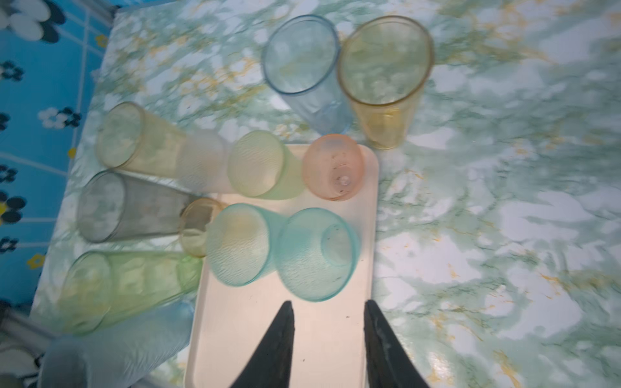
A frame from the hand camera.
How far is pixel (579, 356) from me, looking through this camera? Answer in a sentence.
Pixel (579, 356) sits about 22.7 centimetres away.
12 centimetres — is pixel (209, 164) closer than that to the camera? Reply YES or NO.
NO
What's the z-distance of pixel (528, 214) from the camera? Tell me briefly.
Approximately 26.0 centimetres.
What's the range from the camera to pixel (241, 339)? Tell me briefly.
Close to 32.6 centimetres.
Pixel (528, 214) from pixel (405, 150), distance? Tell me briefly.
Somewhere around 16.0 centimetres.
